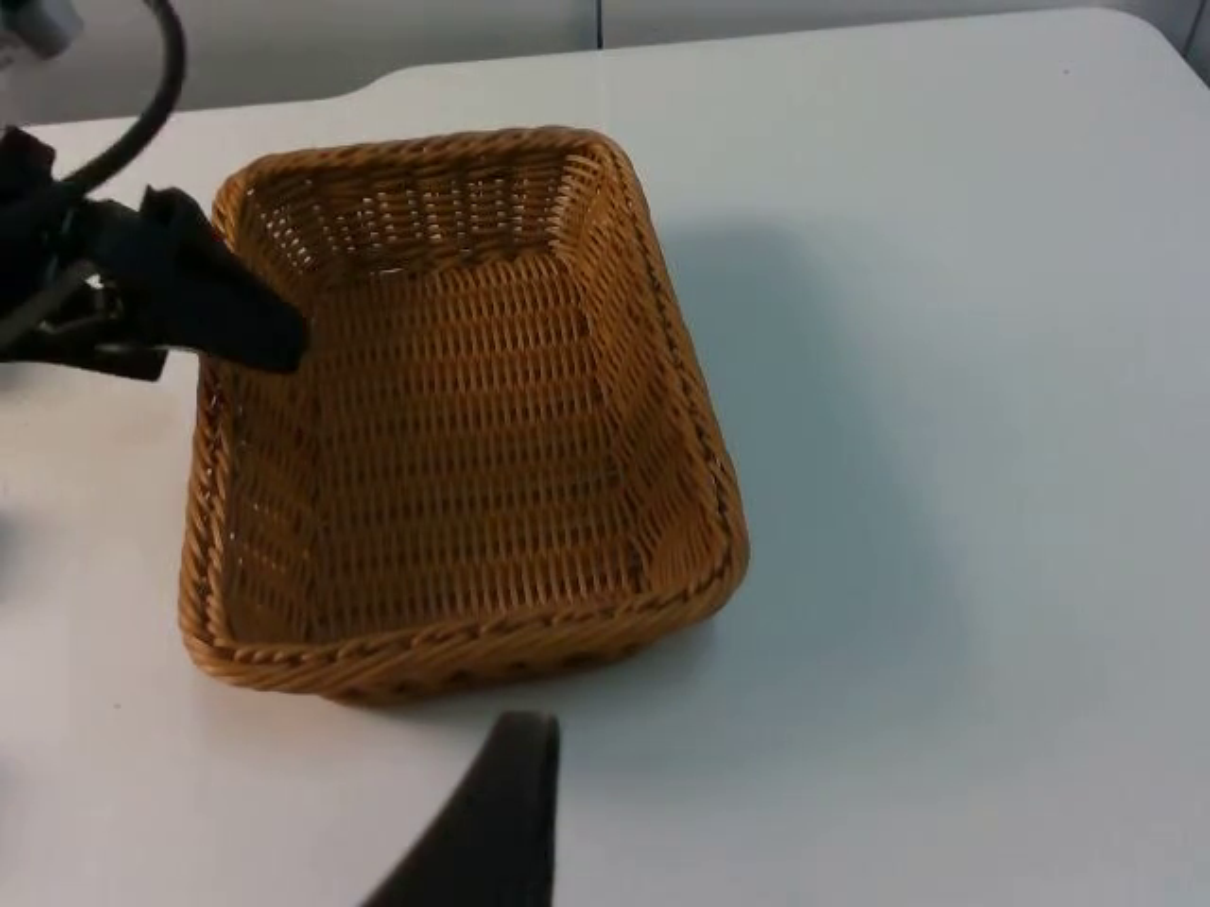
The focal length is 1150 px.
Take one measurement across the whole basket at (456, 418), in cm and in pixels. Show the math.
Real size ≈ 19.9 cm
Edge pixels: (194, 443), (705, 387)
Size in the image = √((705 - 194)² + (443 - 387)²) = 514 px
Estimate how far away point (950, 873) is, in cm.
39.2
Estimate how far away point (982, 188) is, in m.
0.64
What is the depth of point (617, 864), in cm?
39.8
